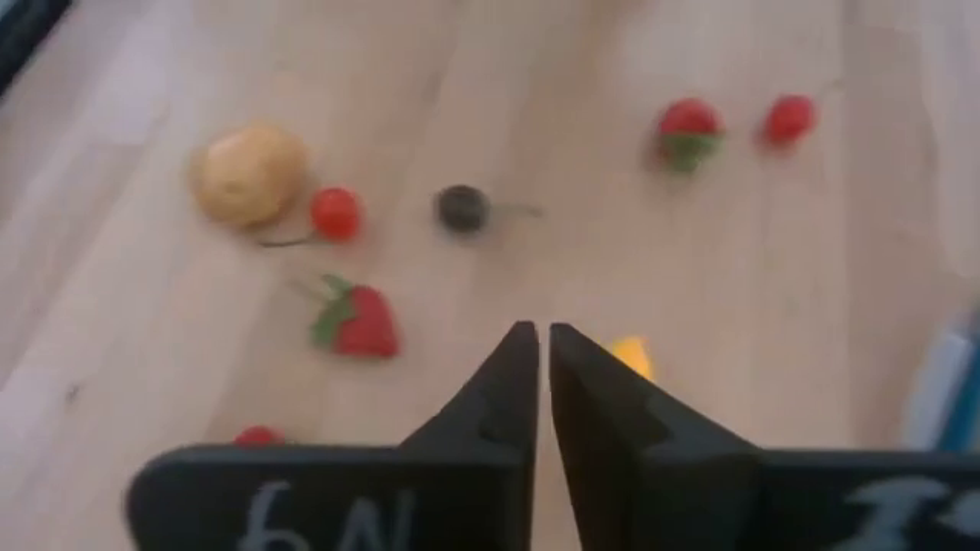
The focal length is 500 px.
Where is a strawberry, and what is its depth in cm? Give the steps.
Position in the image: (356, 326)
Opposite edges: (351, 354), (367, 286)
Apparent span = √((367 − 351)² + (354 − 286)²) = 70 px
Physical span ≈ 3.0 cm
Depth = focal length × physical span ÷ apparent span = 500 × 3.0 ÷ 70 = 21.4 cm
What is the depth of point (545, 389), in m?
0.09
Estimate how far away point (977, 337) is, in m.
0.24
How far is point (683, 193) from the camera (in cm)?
27.0
